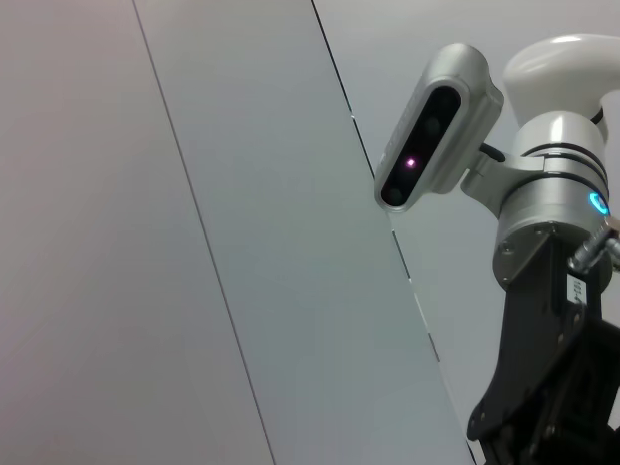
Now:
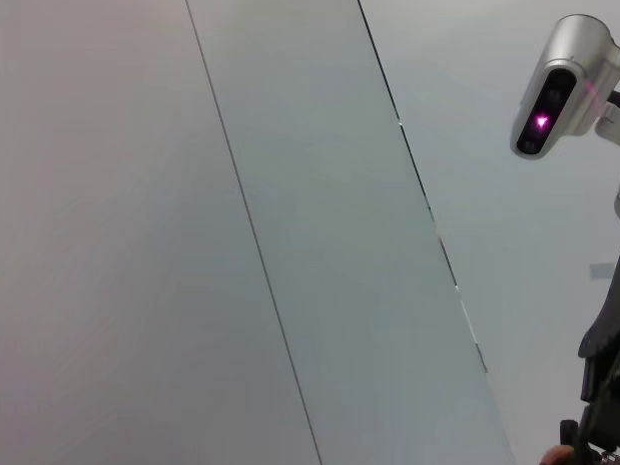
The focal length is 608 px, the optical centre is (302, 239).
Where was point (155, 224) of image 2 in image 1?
[100, 230]
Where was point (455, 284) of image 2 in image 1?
[408, 276]
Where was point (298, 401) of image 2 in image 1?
[253, 403]
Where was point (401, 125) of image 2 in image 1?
[353, 118]
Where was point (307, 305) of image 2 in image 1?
[261, 305]
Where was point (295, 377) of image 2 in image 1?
[250, 379]
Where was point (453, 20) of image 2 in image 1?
[401, 17]
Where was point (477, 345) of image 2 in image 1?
[430, 337]
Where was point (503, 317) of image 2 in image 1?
[455, 309]
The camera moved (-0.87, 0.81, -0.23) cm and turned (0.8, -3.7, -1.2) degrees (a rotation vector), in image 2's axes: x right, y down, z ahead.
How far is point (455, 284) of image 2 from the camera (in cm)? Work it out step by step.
In image 1: (408, 276)
Lens distortion: small
Without the rotation = (408, 276) rotated by (-0.8, 3.7, 1.2) degrees = (448, 288)
Disparity in x = 448 - 455 = -7 px, too small to triangulate
Depth by eye ≈ 82.9 cm
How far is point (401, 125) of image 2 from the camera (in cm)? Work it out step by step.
In image 1: (353, 118)
Lens distortion: small
Without the rotation = (353, 118) rotated by (-0.8, 3.7, 1.2) degrees = (395, 127)
Disparity in x = 395 - 401 = -6 px, too small to triangulate
Depth by eye ≈ 83.1 cm
